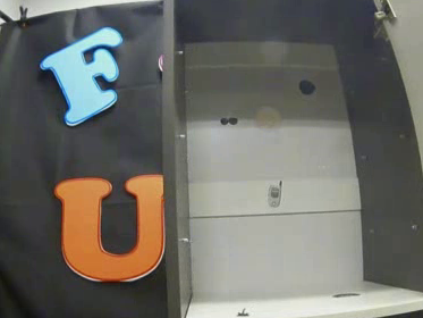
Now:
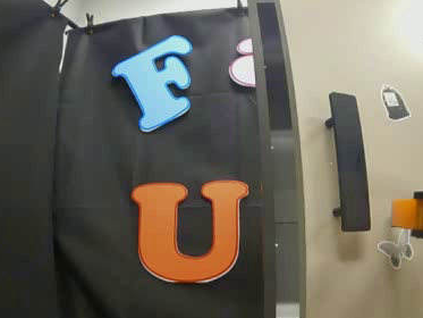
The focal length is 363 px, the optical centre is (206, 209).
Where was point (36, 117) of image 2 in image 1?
out of view
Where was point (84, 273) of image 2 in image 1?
[8, 272]
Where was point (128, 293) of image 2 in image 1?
[53, 293]
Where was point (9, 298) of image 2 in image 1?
out of view
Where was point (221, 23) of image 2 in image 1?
[155, 15]
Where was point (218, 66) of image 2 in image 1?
[147, 58]
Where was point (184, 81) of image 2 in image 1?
[112, 73]
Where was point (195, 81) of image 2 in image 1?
[123, 73]
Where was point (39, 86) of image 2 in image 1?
out of view
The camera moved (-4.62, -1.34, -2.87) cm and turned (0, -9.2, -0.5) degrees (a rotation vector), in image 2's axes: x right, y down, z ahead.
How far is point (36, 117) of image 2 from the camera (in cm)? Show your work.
In image 1: out of view, so can't triangulate
Estimated depth ≈ 97.6 cm
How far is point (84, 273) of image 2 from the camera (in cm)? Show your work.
In image 1: (8, 272)
Lens distortion: too large to triangulate
Estimated depth ≈ 97.1 cm
